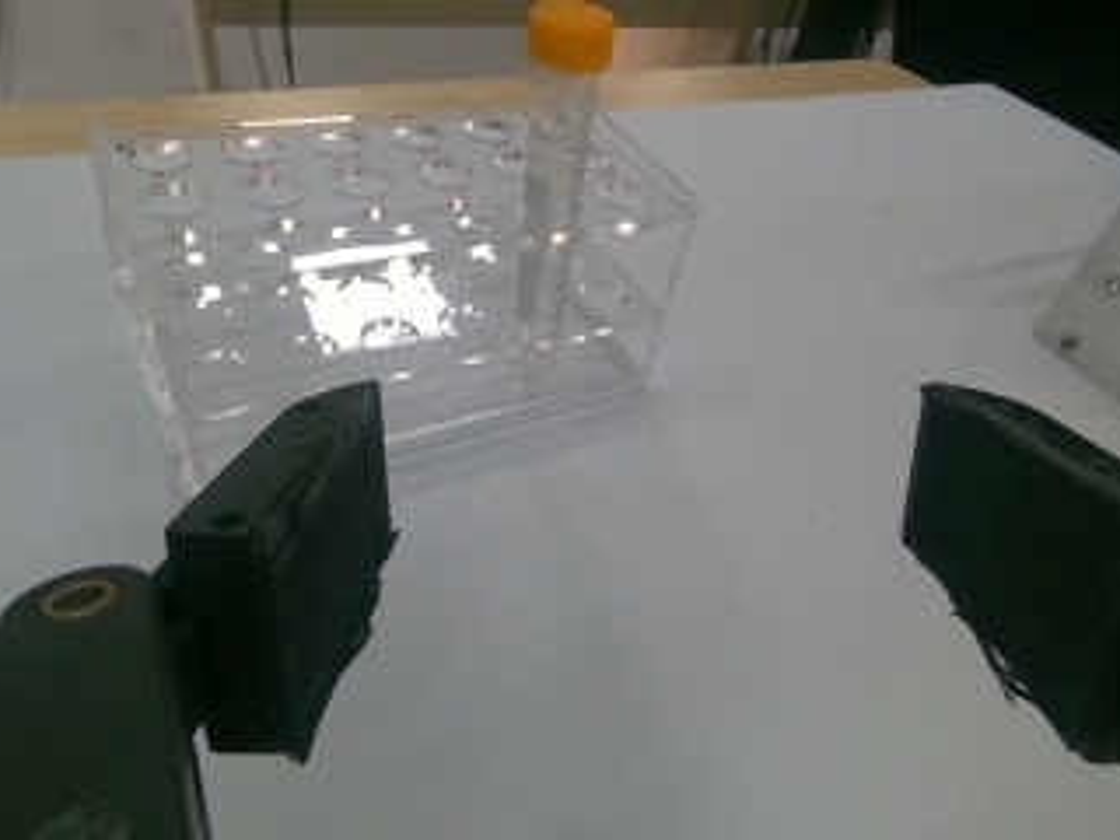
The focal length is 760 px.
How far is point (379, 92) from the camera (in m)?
0.459
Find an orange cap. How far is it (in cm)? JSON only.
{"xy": [572, 47], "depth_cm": 17.9}
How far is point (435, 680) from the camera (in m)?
0.186
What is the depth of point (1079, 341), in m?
0.320
